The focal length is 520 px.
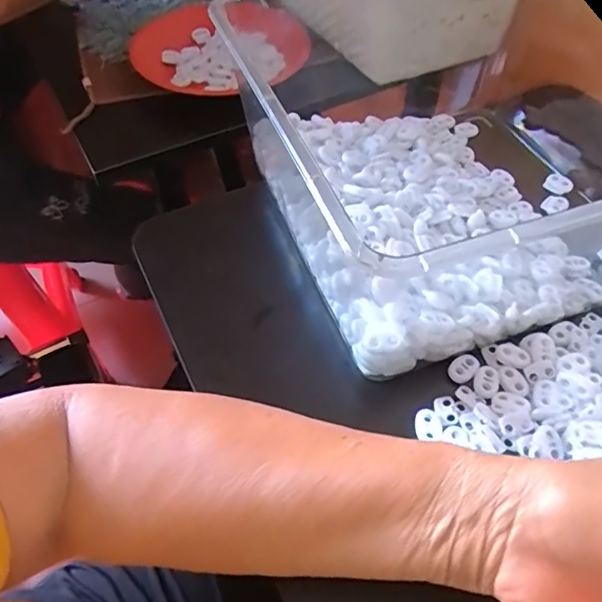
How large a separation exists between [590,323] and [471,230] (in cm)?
10.6

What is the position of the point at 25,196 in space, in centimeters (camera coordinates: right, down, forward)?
(-40.8, -15.6, 75.8)

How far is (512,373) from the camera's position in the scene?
0.348 m

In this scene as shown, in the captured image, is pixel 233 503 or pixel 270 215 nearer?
pixel 233 503

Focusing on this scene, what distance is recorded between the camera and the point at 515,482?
0.746 ft

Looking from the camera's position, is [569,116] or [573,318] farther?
[569,116]

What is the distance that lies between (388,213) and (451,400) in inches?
5.66

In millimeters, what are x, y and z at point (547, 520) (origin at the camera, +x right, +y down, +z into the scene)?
(98, 87, 218)

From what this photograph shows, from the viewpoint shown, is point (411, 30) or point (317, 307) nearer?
point (317, 307)

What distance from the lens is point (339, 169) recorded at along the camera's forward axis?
0.436 meters

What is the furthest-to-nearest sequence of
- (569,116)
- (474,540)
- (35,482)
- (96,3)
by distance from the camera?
1. (96,3)
2. (569,116)
3. (35,482)
4. (474,540)

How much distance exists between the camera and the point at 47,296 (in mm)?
1070

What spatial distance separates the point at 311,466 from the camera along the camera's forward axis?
251 mm

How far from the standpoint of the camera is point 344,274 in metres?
0.344

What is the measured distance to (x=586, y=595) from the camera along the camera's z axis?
0.725 ft

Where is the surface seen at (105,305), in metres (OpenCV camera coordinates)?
(-0.459, 0.011, 1.220)

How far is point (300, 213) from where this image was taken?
383mm

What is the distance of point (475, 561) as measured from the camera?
23.0 centimetres

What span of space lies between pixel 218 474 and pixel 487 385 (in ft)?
0.605

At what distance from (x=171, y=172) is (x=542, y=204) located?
14.71 inches

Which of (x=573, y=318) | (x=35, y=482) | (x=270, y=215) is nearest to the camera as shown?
(x=35, y=482)

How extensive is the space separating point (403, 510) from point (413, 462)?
0.82 inches

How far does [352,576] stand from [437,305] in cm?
16.7
